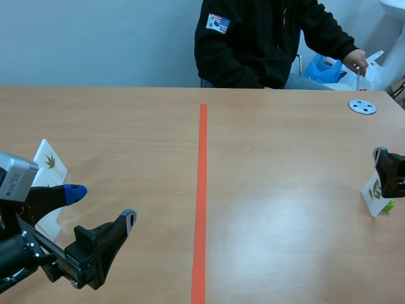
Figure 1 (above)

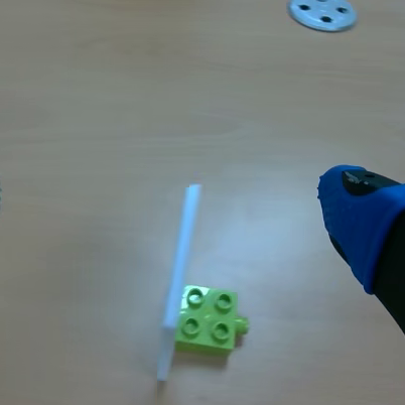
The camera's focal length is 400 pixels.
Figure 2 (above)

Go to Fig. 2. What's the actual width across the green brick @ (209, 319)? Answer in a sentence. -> In reality, the green brick @ (209, 319) is 4.1 cm wide.
